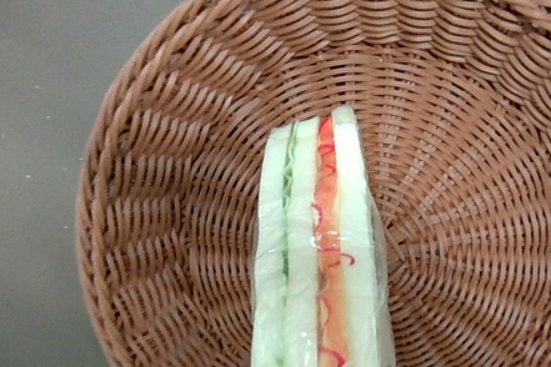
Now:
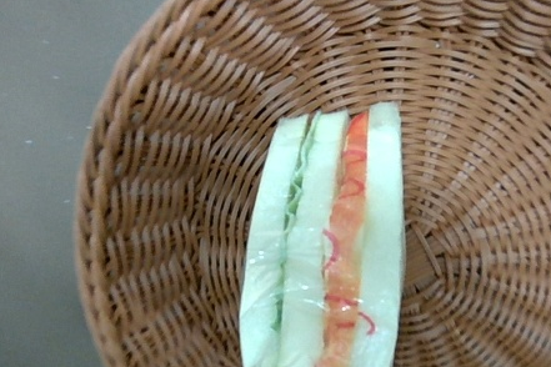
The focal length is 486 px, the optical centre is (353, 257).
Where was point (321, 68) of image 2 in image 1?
[282, 88]
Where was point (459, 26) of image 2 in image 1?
[397, 42]
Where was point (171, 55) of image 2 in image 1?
[150, 89]
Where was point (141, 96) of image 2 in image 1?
[127, 126]
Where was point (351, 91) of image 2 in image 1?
[310, 106]
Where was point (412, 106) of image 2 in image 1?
[364, 114]
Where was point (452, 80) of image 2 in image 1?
[397, 88]
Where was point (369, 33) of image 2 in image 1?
[320, 54]
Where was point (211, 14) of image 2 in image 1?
[181, 51]
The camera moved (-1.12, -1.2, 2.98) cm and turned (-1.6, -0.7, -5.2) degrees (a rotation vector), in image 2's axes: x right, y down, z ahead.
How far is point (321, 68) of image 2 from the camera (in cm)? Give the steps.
In image 1: (282, 88)
Lens distortion: small
Corrected for the turn = (282, 88) rotated by (1.6, 0.7, 5.2) degrees = (304, 67)
Shift in x = 304 - 321 = -17 px
Pixels from centre = 304 - 353 = -49 px
Depth = (focal length × move right - pixels from centre × move ahead) / shift = (486 × (-1.12) - (-49) × 2.98) / (-17) = (-544.32 - (-146.02)) / (-17) = -398.3 / (-17) = 23.4 cm
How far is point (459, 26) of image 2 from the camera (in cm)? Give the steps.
In image 1: (397, 42)
Lens distortion: small
Corrected for the turn = (397, 42) rotated by (1.6, 0.7, 5.2) degrees = (424, 31)
Shift in x = 424 - 459 = -35 px
Pixels from centre = 424 - 353 = 71 px
Depth = (focal length × move right - pixels from centre × move ahead) / shift = (486 × (-1.12) - 71 × 2.98) / (-35) = (-544.32 - 211.58) / (-35) = -755.9 / (-35) = 21.6 cm
